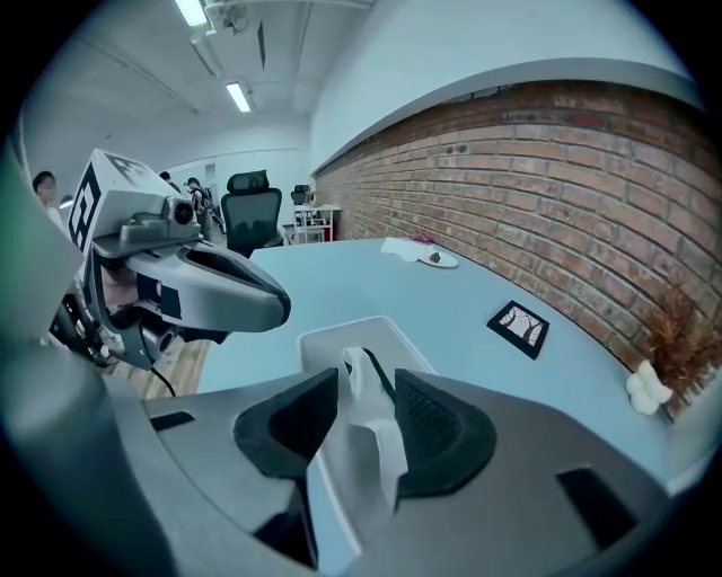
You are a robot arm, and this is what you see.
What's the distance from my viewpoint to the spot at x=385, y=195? ~113 cm
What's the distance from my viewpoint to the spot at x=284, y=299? ~11 cm
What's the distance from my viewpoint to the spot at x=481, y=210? ~53 cm
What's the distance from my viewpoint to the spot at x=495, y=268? ~52 cm
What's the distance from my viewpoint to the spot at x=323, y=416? ~9 cm
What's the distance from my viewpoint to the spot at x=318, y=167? ~265 cm
